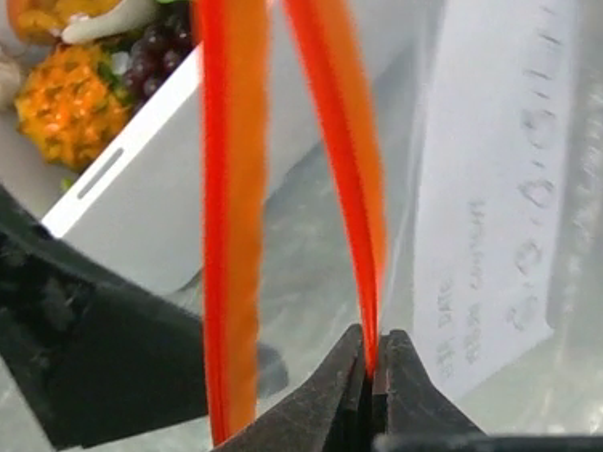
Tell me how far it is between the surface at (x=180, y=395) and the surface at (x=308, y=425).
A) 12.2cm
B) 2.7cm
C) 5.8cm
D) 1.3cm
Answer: A
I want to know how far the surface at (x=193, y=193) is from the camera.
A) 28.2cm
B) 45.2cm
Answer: B
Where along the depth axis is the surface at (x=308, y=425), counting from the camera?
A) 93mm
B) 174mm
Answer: A
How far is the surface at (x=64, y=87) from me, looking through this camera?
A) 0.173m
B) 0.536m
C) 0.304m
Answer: B
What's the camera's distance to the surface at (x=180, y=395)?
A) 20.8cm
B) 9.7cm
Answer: A
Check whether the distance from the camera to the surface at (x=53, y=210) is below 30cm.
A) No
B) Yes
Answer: A
